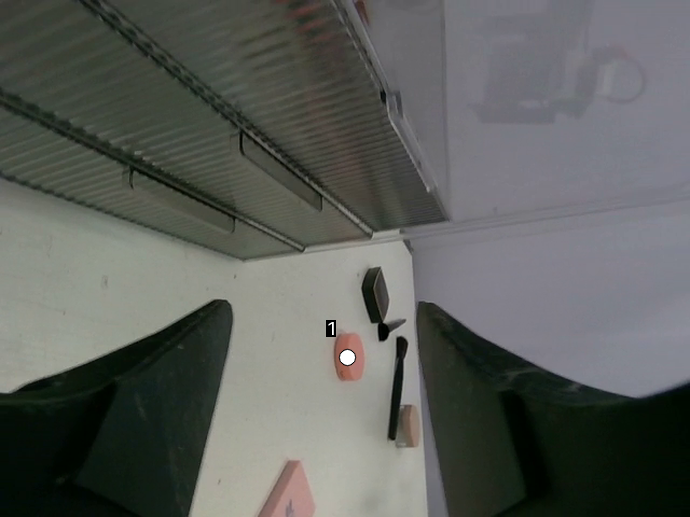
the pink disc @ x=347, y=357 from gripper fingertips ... 33cm
